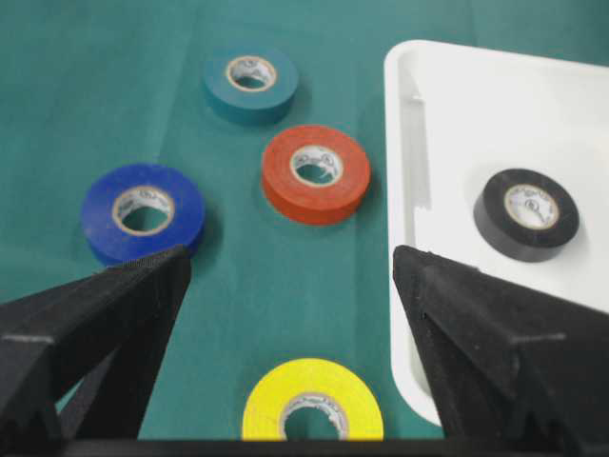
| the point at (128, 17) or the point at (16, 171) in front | the point at (16, 171) |
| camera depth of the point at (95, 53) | 18.0 inches |
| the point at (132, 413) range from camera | 4.7 inches |
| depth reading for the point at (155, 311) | 5.1 inches |
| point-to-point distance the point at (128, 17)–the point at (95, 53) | 1.9 inches |
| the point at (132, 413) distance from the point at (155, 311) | 0.8 inches |
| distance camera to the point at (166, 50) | 18.5 inches |
